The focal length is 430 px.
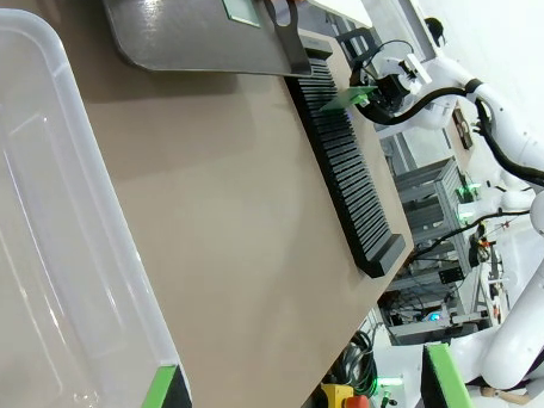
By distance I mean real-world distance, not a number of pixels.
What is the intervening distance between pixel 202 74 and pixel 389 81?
0.48 meters

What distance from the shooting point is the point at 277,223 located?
2.053ft

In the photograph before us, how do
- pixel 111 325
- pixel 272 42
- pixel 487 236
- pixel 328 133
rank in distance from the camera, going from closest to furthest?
pixel 111 325
pixel 272 42
pixel 328 133
pixel 487 236

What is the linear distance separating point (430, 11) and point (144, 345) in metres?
3.65

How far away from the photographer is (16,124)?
0.31m

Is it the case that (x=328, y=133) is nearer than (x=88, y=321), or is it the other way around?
(x=88, y=321)

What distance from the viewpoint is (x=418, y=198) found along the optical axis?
2.45 meters

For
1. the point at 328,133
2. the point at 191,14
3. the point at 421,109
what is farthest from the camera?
the point at 421,109

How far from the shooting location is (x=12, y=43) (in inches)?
10.51

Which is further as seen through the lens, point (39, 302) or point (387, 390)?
point (387, 390)

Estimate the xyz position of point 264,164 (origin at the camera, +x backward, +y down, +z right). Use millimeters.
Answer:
(-645, -60, -11)

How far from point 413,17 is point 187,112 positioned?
302.4 centimetres

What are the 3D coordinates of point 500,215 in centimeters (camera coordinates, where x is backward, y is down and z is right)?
(-240.0, 4.5, 139.7)

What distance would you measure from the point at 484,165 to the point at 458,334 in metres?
1.18

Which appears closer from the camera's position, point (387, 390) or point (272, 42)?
point (272, 42)

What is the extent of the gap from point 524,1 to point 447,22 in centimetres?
69.9

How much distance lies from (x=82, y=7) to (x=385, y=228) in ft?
2.35

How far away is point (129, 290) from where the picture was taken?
0.28 meters

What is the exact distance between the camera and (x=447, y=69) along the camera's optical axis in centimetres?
87.7

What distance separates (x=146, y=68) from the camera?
405 mm

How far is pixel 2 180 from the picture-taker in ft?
1.03

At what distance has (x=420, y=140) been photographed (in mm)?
3282

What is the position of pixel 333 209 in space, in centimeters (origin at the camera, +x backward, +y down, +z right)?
(-78.6, 0.9, 11.2)
